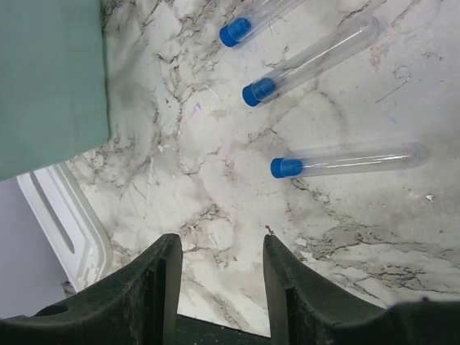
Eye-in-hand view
[request] If a level laser beam moves upward across the image from its bottom, which of the tube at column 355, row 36 or the blue cap at column 285, row 167 does it cross first? Return JSON.
[reply] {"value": "the blue cap"}
[request] Which half of the picture (left or right) would you mask so that the tube disappears? Return JSON.
[reply] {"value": "right"}
[request] If this photo were rotated 180 degrees, which side would the tube be on, right or left? Return JSON.
[reply] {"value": "left"}
